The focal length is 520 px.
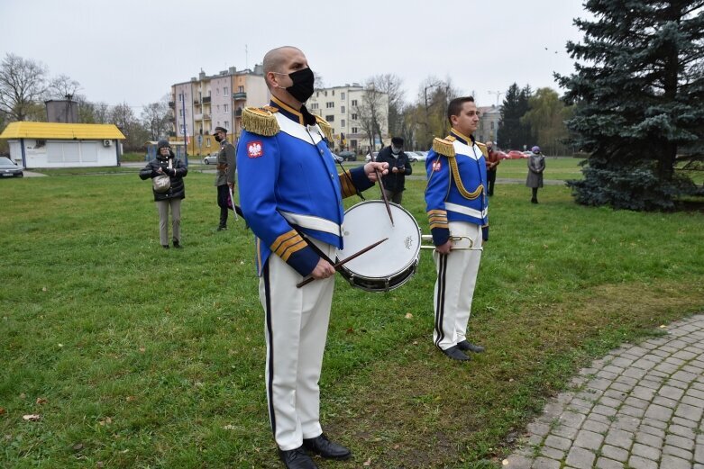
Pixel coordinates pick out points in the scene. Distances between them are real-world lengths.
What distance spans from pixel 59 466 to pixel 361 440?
191 cm

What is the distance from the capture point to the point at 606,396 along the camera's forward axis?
4.08 metres

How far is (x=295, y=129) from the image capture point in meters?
2.97

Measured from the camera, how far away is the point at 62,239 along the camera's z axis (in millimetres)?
10961

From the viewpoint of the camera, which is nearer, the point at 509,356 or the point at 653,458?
the point at 653,458

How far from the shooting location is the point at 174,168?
9.84m

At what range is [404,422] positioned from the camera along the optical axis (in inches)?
146

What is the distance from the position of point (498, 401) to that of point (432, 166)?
80.3 inches

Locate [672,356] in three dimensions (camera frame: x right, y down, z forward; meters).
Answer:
(2.99, 1.14, 4.86)

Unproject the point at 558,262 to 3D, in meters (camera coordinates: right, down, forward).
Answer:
(3.21, 0.44, 8.12)

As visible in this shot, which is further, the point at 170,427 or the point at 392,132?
the point at 392,132

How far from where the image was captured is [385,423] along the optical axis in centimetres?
372

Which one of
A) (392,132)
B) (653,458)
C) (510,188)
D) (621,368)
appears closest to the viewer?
(653,458)

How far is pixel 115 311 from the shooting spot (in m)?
6.13

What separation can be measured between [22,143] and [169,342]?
163ft

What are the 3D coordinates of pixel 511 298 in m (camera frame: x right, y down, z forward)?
(1.97, 0.79, 6.45)

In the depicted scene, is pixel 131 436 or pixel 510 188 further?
pixel 510 188

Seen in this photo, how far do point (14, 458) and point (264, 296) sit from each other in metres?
1.99

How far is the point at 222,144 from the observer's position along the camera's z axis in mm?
11281

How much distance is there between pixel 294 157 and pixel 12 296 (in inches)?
229

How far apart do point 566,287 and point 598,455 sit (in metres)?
3.96

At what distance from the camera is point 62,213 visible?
1477 cm

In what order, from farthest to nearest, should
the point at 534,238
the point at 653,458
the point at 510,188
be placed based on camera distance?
the point at 510,188, the point at 534,238, the point at 653,458
